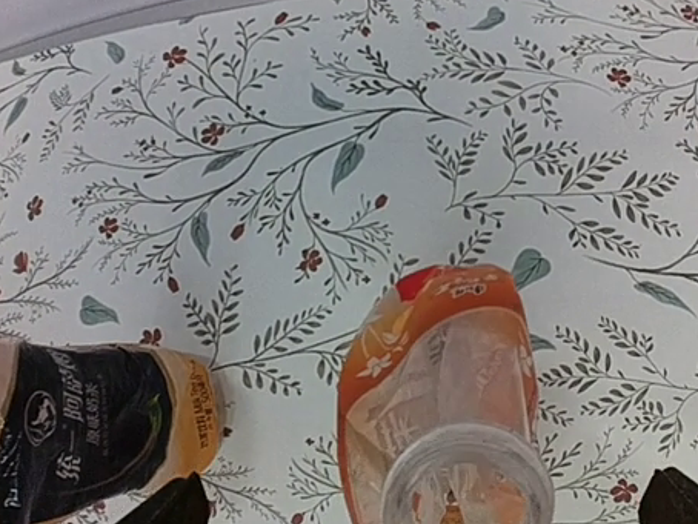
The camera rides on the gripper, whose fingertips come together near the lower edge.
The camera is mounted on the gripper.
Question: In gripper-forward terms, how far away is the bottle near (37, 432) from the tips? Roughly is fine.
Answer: 2 centimeters

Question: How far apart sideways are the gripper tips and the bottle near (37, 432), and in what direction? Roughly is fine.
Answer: 11 centimeters to the left

